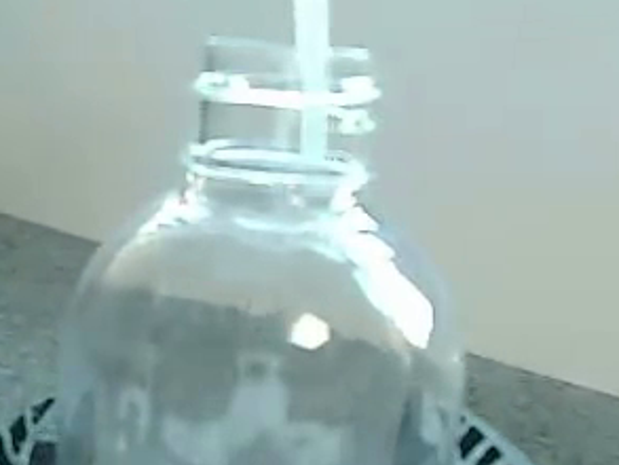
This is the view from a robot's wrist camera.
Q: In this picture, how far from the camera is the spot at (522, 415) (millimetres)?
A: roughly 447 mm
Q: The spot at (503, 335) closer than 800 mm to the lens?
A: yes
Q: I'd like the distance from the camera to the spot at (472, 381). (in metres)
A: roughly 0.469 m
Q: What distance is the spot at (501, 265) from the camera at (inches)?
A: roughly 18.9 in
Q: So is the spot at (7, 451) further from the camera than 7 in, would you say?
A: no
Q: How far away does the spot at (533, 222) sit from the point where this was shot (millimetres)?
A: roughly 469 mm
